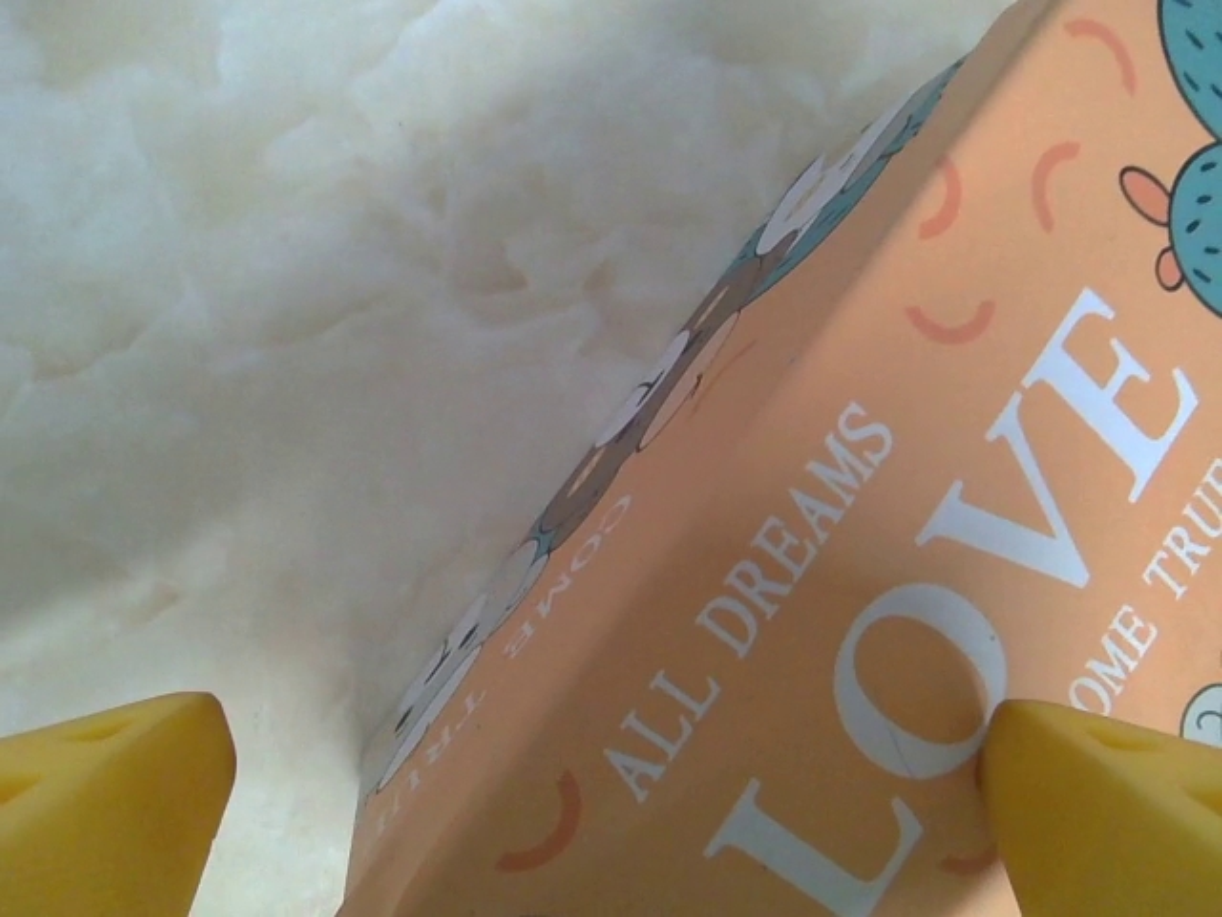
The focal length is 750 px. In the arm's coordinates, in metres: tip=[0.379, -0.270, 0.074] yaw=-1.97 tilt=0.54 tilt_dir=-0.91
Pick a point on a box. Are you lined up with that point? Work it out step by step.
Box: pixel (905, 491)
Where the gripper would land: (604, 739)
Error right in the image ~ 0.032 m
Error up in the image ~ 0.031 m
Image right, in the arm's axes = (cos(yaw), sin(yaw)) = (cos(-1.97), sin(-1.97)) = (-0.389, -0.921)
Image up, in the arm's axes = (-sin(yaw), cos(yaw)) = (0.921, -0.389)
Move = error right * image right + error up * image up = 0.032 * (-0.389, -0.921) + 0.031 * (0.921, -0.389) = (0.016, -0.042) m
New position = tip + move = (0.379, -0.270) + (0.016, -0.042) = (0.395, -0.312) m
Length of the move = sqrt(0.016**2 + (-0.042)**2) = 0.045 m
Lined up (within 0.02 m)? 0.045 >= 0.02, so no
